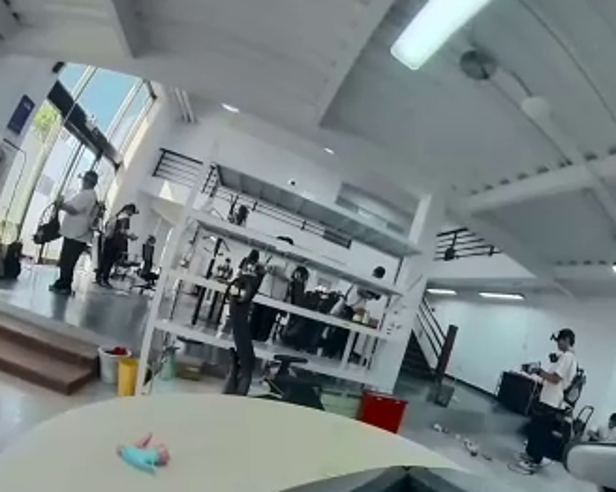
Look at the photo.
The camera's distance to the point at [224, 173] comes out to 2.4 metres.
The depth at the point at [301, 414] is 0.8 metres.
The point at [502, 175] appears at a camera distance of 2.5 metres.
As the crow flies, the point at [275, 100] to the point at [301, 414] is 2.8 metres.
